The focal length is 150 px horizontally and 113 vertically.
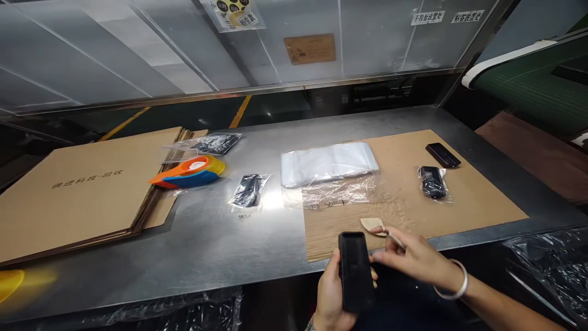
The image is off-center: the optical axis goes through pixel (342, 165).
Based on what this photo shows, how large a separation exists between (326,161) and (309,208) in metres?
0.187

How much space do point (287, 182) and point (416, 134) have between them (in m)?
0.530

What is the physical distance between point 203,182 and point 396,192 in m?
0.621

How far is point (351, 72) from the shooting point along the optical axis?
51.0 cm

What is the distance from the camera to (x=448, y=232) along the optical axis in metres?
0.351

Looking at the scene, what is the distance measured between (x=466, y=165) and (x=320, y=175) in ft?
1.518

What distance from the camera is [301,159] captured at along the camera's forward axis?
48.4 centimetres

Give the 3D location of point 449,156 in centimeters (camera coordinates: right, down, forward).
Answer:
(35.7, -4.1, 48.5)

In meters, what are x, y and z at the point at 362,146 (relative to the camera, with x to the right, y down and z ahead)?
(0.074, -0.089, 0.510)

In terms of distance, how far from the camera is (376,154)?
50.9 cm

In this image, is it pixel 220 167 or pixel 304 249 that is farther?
pixel 220 167

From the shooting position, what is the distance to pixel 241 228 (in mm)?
382

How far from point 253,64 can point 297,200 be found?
59.0 cm

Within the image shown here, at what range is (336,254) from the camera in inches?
9.73

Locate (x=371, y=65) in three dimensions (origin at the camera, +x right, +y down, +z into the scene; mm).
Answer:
(102, -453, 500)

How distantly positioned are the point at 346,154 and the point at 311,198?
0.209m

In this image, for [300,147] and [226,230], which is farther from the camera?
[300,147]

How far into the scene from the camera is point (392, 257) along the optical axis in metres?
0.213

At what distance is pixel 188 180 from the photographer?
0.466m

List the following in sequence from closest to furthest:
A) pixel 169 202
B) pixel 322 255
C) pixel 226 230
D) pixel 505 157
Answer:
pixel 322 255 < pixel 226 230 < pixel 169 202 < pixel 505 157

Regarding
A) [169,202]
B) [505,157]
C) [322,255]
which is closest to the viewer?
[322,255]

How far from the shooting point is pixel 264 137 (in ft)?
2.060

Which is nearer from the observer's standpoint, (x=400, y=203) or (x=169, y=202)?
(x=400, y=203)
